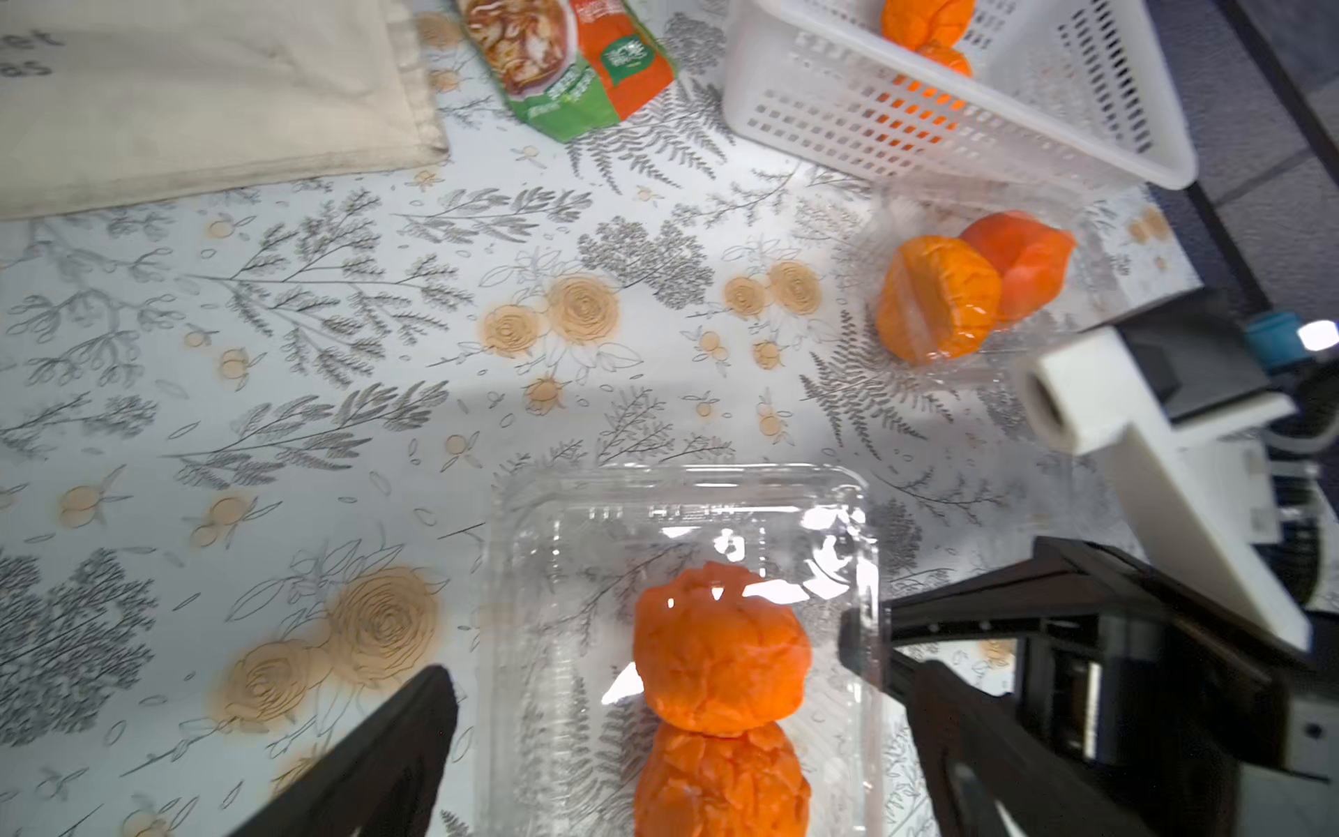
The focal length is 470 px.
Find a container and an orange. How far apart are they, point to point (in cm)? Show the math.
Container: pixel (802, 59), depth ~ 27.5 cm
Orange: pixel (722, 655), depth ~ 16.5 cm
Difference in the image plane ~ 27.9 cm
Depth difference = 27.5 - 16.5 = 11.0 cm
Total distance = sqrt(difference in the image plane**2 + depth difference**2) = sqrt(27.9**2 + 11.0**2) = 30.0 cm
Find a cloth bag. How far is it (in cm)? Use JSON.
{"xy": [160, 100], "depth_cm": 20.5}
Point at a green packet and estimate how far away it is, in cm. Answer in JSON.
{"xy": [574, 56], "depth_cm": 30.8}
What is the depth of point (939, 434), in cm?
32.3
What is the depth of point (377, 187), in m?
0.26
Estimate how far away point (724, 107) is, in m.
0.33
